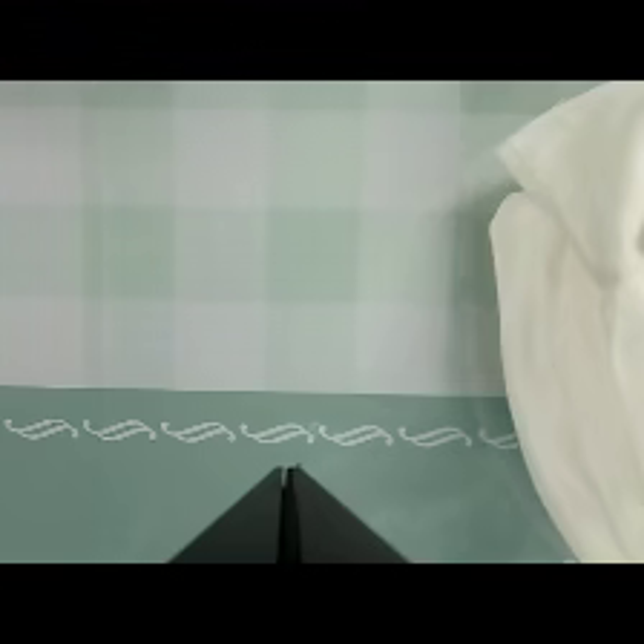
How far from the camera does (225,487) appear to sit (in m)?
0.309

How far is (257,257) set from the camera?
0.291m

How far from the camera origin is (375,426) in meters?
0.302

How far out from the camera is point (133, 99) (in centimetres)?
28.0

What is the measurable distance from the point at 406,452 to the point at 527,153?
142mm

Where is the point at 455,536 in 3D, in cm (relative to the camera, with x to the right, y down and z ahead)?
(8.3, 8.4, 30.9)

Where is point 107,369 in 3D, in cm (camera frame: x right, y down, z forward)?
(-7.8, 0.5, 30.0)

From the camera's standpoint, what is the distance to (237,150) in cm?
28.4

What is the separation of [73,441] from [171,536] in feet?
0.211

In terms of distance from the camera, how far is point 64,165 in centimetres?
28.5

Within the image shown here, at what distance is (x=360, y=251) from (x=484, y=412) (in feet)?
0.303

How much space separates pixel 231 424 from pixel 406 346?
87 millimetres

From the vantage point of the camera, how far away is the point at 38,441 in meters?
0.306

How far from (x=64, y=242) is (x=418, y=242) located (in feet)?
0.510

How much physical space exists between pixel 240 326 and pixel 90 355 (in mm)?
69

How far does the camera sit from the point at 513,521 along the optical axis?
307mm

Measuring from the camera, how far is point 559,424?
0.287 metres

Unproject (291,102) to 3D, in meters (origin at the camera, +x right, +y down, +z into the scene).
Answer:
(0.005, -0.109, 0.280)
